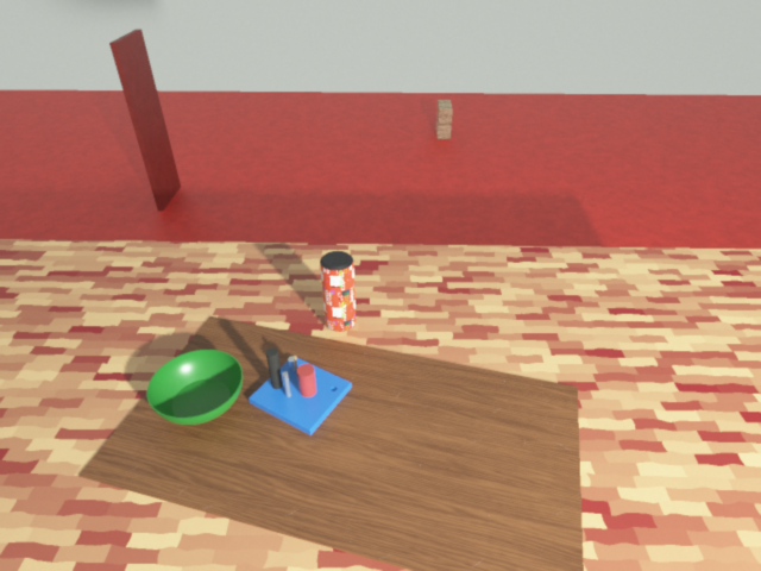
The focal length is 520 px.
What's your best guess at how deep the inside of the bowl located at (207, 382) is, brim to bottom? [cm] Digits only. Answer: 3.9
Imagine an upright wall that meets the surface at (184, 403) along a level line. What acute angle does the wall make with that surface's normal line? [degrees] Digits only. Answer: 0
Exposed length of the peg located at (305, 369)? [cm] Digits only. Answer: 4.4
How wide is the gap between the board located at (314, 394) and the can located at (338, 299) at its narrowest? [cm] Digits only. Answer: 8.8
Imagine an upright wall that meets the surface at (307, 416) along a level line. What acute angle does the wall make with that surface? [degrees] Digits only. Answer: 90
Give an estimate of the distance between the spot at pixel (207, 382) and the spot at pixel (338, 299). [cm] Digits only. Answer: 23.4
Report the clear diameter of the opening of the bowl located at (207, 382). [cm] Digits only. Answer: 12.6
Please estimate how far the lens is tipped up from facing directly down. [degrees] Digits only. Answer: 53
